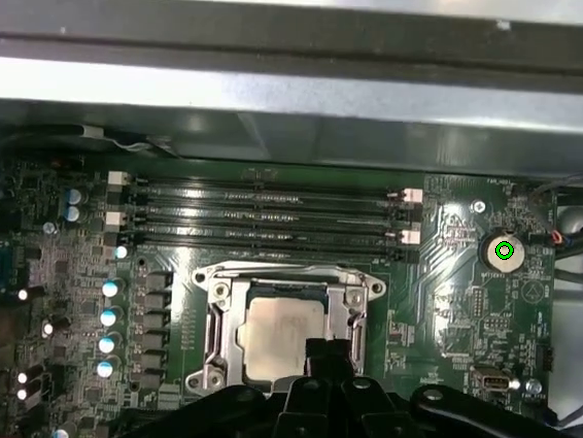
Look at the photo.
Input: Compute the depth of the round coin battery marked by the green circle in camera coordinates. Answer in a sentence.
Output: The camera is 21.3 centimetres from the round coin battery marked by the green circle.
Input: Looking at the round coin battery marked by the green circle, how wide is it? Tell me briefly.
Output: roughly 2.3 centimetres
